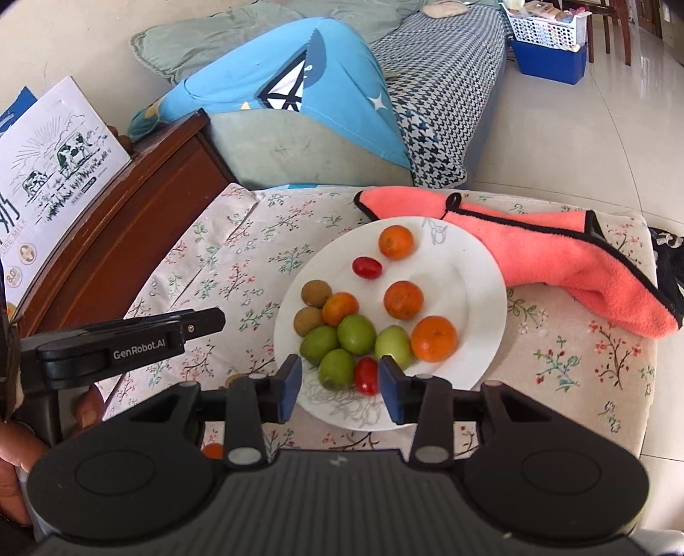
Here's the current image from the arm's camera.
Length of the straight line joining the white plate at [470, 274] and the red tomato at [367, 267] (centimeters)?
9.4 centimeters
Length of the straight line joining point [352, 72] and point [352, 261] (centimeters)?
21.4 centimeters
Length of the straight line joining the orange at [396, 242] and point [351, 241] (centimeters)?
6.1 centimeters
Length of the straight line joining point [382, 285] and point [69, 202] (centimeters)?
45.7 centimeters
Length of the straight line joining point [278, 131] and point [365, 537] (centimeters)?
46.1 centimeters
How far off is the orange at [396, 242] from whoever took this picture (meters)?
0.275 meters
